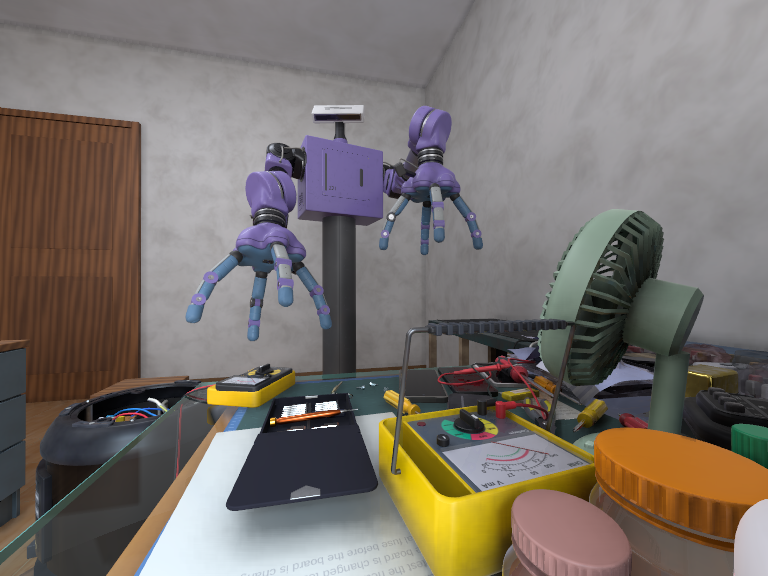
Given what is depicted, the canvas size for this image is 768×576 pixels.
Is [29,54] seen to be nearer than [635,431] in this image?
No

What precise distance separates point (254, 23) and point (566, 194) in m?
2.432

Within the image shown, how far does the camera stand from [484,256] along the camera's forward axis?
6.333 ft

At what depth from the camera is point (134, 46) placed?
238.7cm

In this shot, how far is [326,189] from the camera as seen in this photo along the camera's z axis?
125.9 cm

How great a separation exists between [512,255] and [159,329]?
8.536 feet

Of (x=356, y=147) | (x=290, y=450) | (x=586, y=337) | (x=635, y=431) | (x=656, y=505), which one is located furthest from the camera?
(x=356, y=147)

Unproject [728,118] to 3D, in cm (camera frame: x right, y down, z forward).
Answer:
(89.3, -43.9, 80.2)

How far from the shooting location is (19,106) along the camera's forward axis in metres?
2.220

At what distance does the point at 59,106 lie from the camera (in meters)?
2.274

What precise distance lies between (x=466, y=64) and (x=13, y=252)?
11.298 ft

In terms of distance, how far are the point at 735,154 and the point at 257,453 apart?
4.043ft

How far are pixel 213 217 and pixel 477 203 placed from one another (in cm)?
205.0

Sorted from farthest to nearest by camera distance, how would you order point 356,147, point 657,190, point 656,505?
1. point 356,147
2. point 657,190
3. point 656,505

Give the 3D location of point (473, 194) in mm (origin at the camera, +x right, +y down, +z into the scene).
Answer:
(596, -623, 2060)

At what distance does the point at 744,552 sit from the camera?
0.272 ft

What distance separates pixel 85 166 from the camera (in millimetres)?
2278

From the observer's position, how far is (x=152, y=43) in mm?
2384

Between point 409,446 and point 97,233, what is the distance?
300.0 cm

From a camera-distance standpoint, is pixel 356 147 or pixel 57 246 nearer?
pixel 356 147

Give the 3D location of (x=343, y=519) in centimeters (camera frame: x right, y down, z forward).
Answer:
(-2.9, 16.8, 22.5)

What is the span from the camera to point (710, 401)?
354 millimetres

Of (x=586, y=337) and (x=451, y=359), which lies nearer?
(x=586, y=337)
